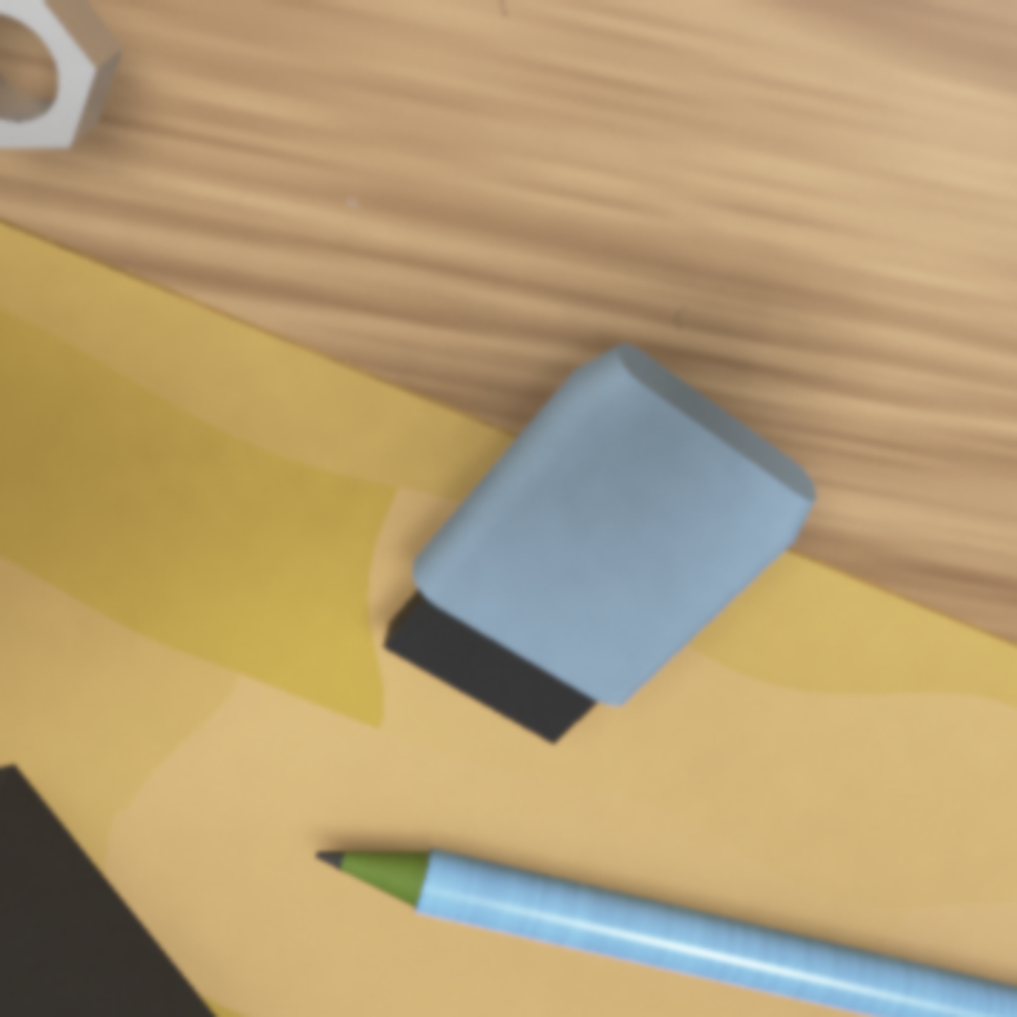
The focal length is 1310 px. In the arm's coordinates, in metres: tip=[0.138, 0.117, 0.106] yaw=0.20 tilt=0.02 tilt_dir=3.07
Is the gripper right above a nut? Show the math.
Nut: pixel (1, 101)
Going straight down, the gripper lands at: (627, 232)
Offset right in the image ≈ -0.066 m
Offset up in the image ≈ 0.013 m
Image right, in the arm's axes = (cos(yaw), sin(yaw)) = (cos(0.20), sin(0.20)) = (0.980, 0.199)
Image up, in the arm's axes = (-sin(yaw), cos(yaw)) = (-0.199, 0.980)
Move = offset right × image right + offset up × image up = -0.066 × (0.980, 0.199) + 0.013 × (-0.199, 0.980) = (-0.067, 0.000) m
Goal = tip + move = (0.138, 0.117) + (-0.067, 0.000) = (0.071, 0.117) m
Length of the move = √((-0.067)² + 0.000²) = 0.067 m
Lined up (within 0.02 m)? 0.067 ≥ 0.02, so no
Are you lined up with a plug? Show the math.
Plug: pixel (597, 545)
Going straight down, the gripper lands at: (627, 232)
Offset right in the image ≈ -0.002 m
Offset up in the image ≈ -0.037 m
Image right, in the arm's axes = (cos(yaw), sin(yaw)) = (cos(0.20), sin(0.20)) = (0.980, 0.199)
Image up, in the arm's axes = (-sin(yaw), cos(yaw)) = (-0.199, 0.980)
Move = offset right × image right + offset up × image up = -0.002 × (0.980, 0.199) + (-0.037) × (-0.199, 0.980) = (0.005, -0.037) m
Goal = tip + move = (0.138, 0.117) + (0.005, -0.037) = (0.143, 0.080) m
Length of the move = √(0.005² + (-0.037)²) = 0.037 m
Lined up (within 0.02 m)? 0.037 ≥ 0.02, so no
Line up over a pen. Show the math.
Pen: pixel (749, 955)
Going straight down, the gripper lands at: (627, 232)
Offset right in the image ≈ 0.023 m
Offset up in the image ≈ -0.116 m
Image right, in the arm's axes = (cos(yaw), sin(yaw)) = (cos(0.20), sin(0.20)) = (0.980, 0.199)
Image up, in the arm's axes = (-sin(yaw), cos(yaw)) = (-0.199, 0.980)
Move = offset right × image right + offset up × image up = 0.023 × (0.980, 0.199) + (-0.116) × (-0.199, 0.980) = (0.046, -0.109) m
Goal = tip + move = (0.138, 0.117) + (0.046, -0.109) = (0.184, 0.008) m
Length of the move = √(0.046² + (-0.109)²) = 0.118 m
Lined up already (within 0.02 m)? 0.118 ≥ 0.02, so no
